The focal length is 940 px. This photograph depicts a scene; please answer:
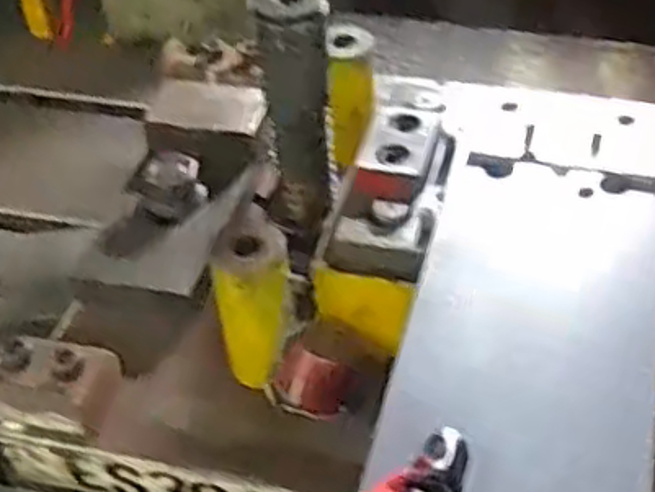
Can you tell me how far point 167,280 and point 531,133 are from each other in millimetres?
251

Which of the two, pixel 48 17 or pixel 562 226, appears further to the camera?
pixel 48 17

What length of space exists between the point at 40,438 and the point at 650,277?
34.6 centimetres

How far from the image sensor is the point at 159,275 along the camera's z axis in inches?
24.20

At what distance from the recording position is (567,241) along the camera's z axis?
0.495m

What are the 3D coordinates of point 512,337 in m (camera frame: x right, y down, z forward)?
(0.091, 0.045, 0.458)

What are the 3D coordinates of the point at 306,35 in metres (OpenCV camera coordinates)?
(-0.011, -0.112, 0.501)

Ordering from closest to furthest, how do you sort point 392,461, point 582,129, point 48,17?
point 392,461 < point 582,129 < point 48,17

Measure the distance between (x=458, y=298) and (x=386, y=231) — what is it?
0.060 m

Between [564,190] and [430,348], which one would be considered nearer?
[430,348]

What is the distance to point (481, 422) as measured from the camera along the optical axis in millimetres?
427

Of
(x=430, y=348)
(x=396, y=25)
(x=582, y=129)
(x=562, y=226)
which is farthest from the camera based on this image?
(x=396, y=25)

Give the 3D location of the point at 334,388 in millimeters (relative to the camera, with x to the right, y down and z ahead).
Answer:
(4, 80, 527)

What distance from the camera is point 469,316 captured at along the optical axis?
1.525ft

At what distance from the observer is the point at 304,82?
0.514 metres

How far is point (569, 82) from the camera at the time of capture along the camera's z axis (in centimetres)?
130.7

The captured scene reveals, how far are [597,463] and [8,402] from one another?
32.6 cm

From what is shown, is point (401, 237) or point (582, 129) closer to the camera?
point (401, 237)

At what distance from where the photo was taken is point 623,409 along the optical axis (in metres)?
0.424

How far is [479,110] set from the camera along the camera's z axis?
1.896ft

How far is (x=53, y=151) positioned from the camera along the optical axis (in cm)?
101.4

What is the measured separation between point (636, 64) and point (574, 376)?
104.4cm

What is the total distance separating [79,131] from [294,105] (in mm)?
535
